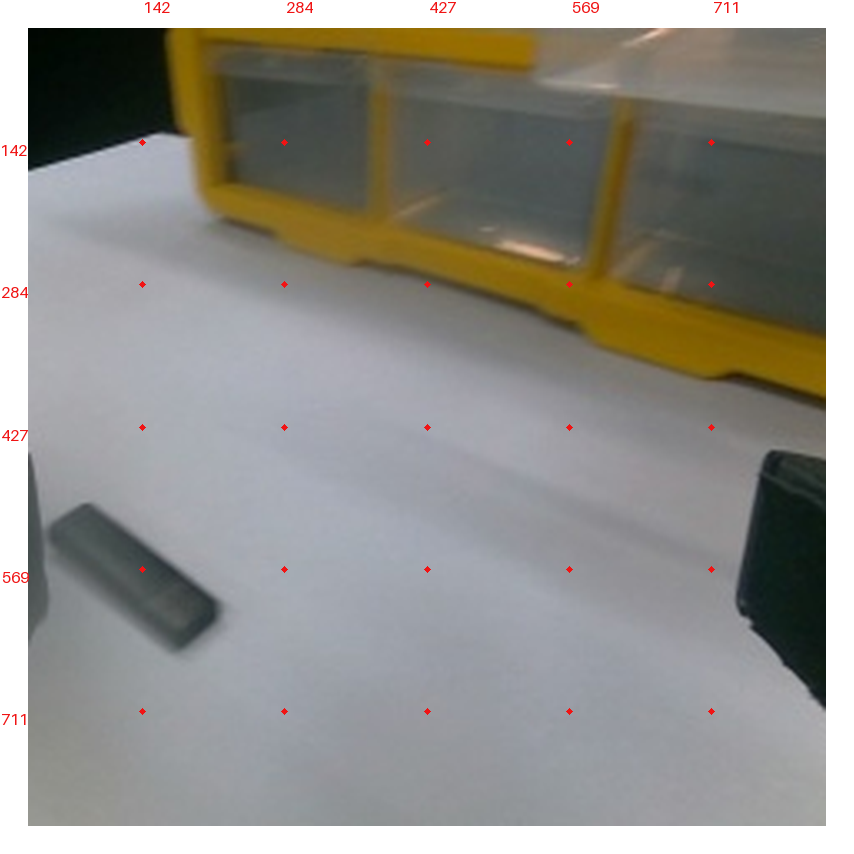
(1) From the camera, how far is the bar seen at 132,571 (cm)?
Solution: 20.7 centimeters
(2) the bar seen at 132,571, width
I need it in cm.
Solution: 1.6 centimeters
